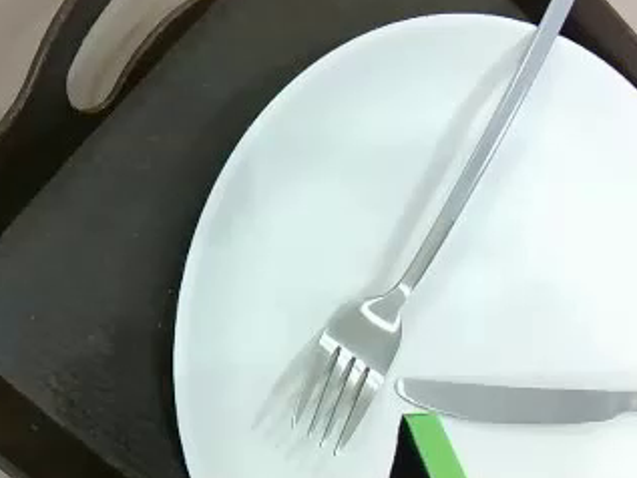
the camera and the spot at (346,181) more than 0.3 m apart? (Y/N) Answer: N
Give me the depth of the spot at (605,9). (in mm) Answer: about 294 mm
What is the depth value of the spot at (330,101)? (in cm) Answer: about 24.7 cm
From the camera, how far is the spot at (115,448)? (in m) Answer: about 0.227 m
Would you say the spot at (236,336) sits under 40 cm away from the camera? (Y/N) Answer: Y
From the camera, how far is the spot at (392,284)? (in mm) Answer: about 256 mm
